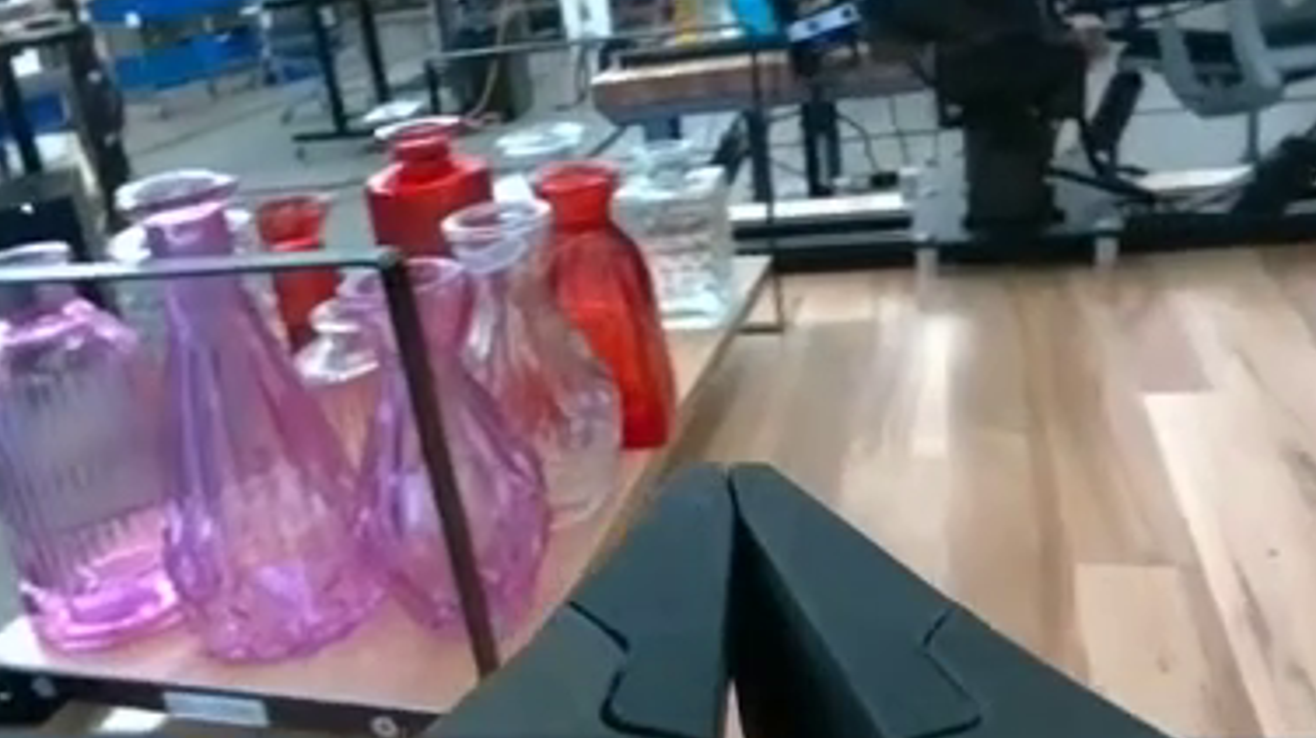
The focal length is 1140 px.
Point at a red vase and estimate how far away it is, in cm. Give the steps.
Pixel: (600, 274)
Opposite edges: (563, 165), (653, 445)
Apparent size = √((653 - 563)² + (445 - 165)²) = 294 px
Actual size ≈ 11.6 cm
Depth = focal length · actual size / apparent size = 1140 · 11.6 / 294 = 45.0 cm
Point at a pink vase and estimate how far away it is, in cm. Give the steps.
Pixel: (281, 585)
Opposite edges: (190, 277), (297, 654)
Apparent size = √((297 - 190)² + (654 - 277)²) = 392 px
Actual size ≈ 12.0 cm
Depth = focal length · actual size / apparent size = 1140 · 12.0 / 392 = 34.9 cm
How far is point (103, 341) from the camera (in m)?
0.363
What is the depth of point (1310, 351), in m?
0.543
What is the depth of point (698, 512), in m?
0.092
